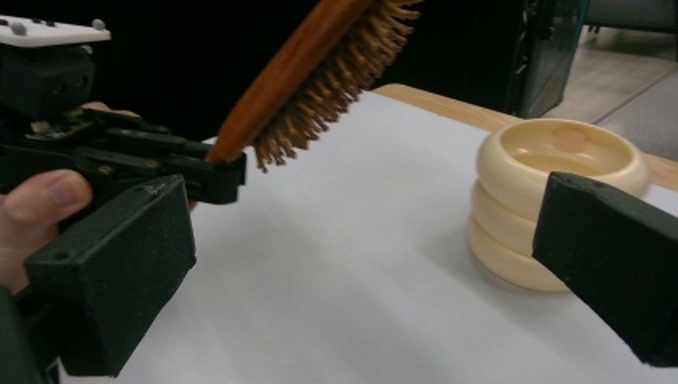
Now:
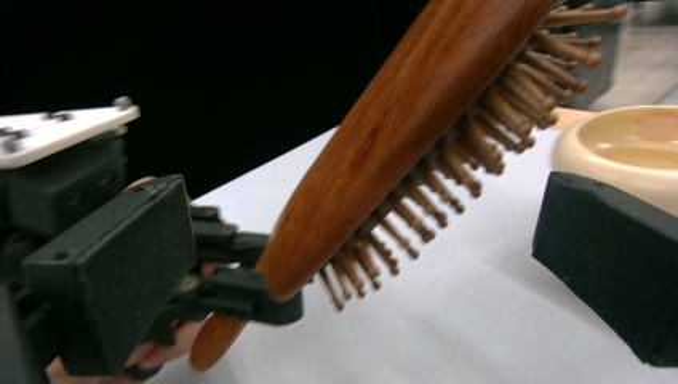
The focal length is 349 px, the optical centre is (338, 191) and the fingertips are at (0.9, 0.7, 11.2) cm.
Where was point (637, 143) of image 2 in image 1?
[551, 151]
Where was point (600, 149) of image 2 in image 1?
[518, 154]
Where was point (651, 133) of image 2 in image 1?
[564, 144]
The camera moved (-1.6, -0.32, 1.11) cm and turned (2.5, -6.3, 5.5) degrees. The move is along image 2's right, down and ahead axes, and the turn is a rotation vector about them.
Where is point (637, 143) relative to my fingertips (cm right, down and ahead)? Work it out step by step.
Match in image 1: (551, 151)
Lens distortion: small
With the camera's turn undone = (551, 151) rotated by (-2.5, 6.3, -5.5) degrees = (602, 140)
Parallax in x = 602 - 637 = -35 px
Pixels from centre = 602 - 338 = 264 px
Depth = (focal length * move right - pixels from centre * move ahead) / parallax = (349 * (-1.6) - 264 * 1.11) / (-35) = (-558.4 - 293.04) / (-35) = -851.44 / (-35) = 24.3 cm
Right of the camera ~ 21.0 cm
Down from the camera ~ -3.4 cm
From the fingertips = (right, down, depth) - fingertips = (21.0, -3.4, 24.3) - (0.9, 0.7, 11.2) = (20.1, -4.1, 13.1) cm
Is that point where the fingertips would close? no
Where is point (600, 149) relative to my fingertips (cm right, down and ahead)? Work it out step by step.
Match in image 1: (518, 154)
Lens distortion: small
With the camera's turn undone = (518, 154) rotated by (-2.5, 6.3, -5.5) degrees = (565, 147)
Parallax in x = 565 - 600 = -35 px
Pixels from centre = 565 - 338 = 227 px
Depth = (focal length * move right - pixels from centre * move ahead) / parallax = (349 * (-1.6) - 227 * 1.11) / (-35) = (-558.4 - 251.97) / (-35) = -810.37 / (-35) = 23.2 cm
Right of the camera ~ 17.6 cm
Down from the camera ~ -2.8 cm
From the fingertips = (right, down, depth) - fingertips = (17.6, -2.8, 23.2) - (0.9, 0.7, 11.2) = (16.7, -3.5, 12.0) cm
Is that point where the fingertips would close? no
